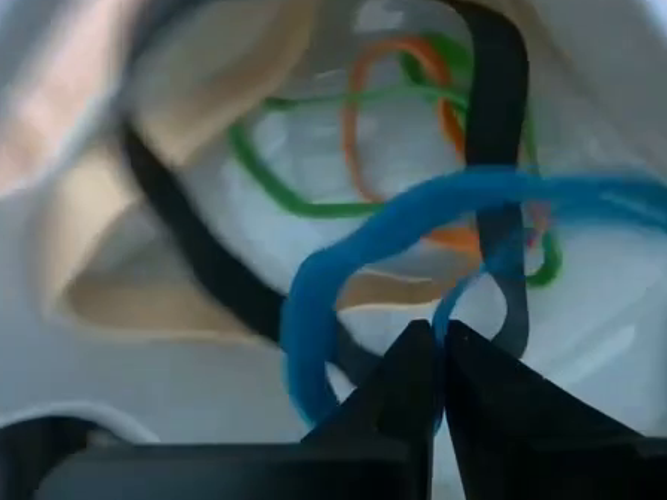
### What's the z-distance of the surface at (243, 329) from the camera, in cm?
17.9 centimetres

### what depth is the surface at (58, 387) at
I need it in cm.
20.2 centimetres

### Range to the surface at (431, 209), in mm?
140 millimetres

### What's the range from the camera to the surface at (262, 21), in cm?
12.9 centimetres

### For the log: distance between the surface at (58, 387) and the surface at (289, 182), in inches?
5.2 inches

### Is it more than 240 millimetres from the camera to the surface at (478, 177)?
nope

